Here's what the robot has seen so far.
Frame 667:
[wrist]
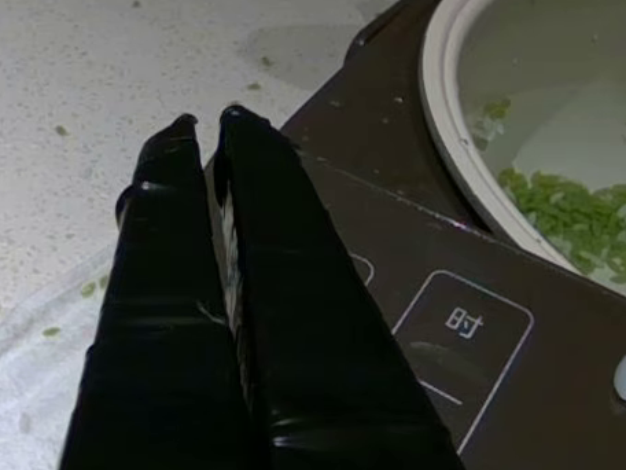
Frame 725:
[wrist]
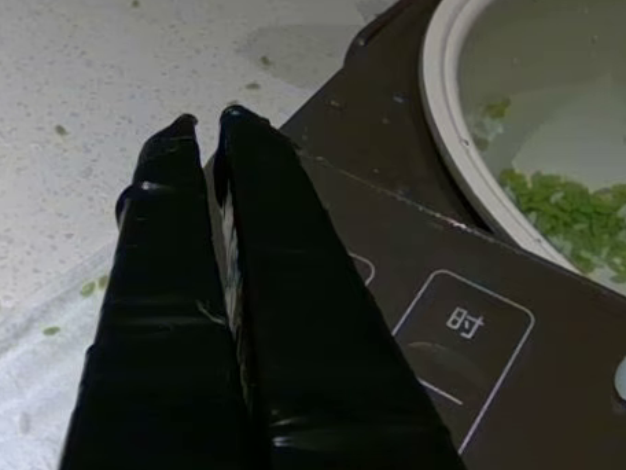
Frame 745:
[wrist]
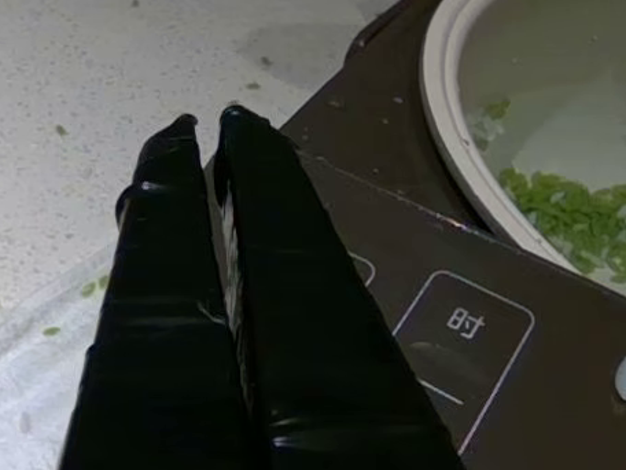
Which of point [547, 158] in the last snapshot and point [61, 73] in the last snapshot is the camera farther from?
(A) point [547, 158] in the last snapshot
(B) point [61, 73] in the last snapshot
(B)
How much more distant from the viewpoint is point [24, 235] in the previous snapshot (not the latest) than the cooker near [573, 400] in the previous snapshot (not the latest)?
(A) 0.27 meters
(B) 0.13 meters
(A)
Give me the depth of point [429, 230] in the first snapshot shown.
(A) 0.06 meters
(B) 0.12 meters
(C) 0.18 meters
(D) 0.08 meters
(C)
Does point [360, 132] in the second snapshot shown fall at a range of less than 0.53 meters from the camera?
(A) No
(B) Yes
(B)
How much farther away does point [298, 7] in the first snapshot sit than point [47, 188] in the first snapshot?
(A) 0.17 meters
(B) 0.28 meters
(A)
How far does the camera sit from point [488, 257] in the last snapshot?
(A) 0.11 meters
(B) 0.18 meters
(B)
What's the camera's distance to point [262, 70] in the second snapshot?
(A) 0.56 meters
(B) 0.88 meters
(A)
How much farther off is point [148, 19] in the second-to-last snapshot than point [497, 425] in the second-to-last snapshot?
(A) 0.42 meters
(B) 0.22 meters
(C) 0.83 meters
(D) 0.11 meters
(A)
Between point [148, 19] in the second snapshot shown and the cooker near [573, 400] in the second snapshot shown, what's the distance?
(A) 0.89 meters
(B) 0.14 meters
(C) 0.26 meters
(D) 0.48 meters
(D)
